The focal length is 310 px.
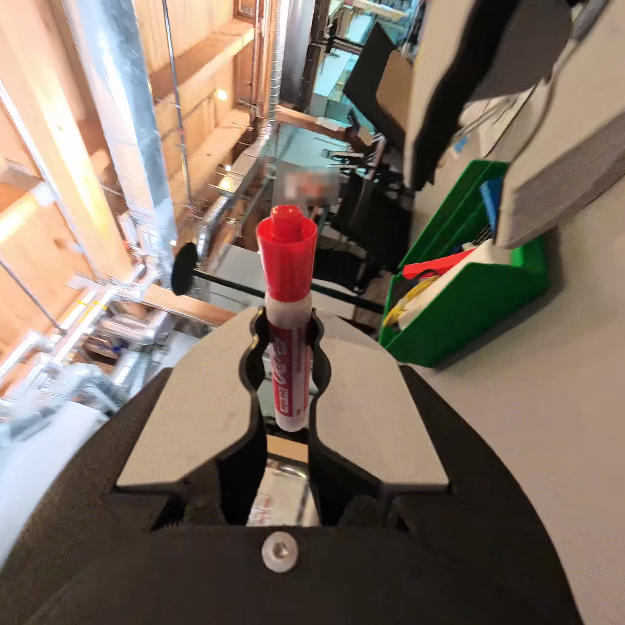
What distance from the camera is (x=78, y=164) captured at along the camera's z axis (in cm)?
227.9

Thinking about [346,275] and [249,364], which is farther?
[346,275]

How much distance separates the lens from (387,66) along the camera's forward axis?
845mm

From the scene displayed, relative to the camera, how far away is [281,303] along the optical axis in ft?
0.35

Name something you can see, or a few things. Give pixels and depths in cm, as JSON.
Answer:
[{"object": "green bin", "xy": [484, 294], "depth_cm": 40.7}, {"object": "red cap", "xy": [287, 282], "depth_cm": 10.1}]

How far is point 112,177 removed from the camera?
333.2 centimetres

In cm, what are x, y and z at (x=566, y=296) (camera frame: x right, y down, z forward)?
(26.8, -1.3, 35.8)

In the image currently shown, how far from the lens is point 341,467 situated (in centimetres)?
6.6

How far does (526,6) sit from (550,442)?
0.33 m

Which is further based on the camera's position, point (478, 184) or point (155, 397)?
point (478, 184)

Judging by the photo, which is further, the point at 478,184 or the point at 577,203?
the point at 478,184

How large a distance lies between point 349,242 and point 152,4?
10.329 ft

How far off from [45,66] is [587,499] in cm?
288.8

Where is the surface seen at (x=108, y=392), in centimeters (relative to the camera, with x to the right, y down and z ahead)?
(-199.2, 79.5, 287.5)

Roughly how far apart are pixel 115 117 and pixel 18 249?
55.80 inches

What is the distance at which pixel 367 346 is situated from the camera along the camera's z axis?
0.10 meters

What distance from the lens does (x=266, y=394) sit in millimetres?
4798

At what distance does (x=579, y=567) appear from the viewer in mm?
238
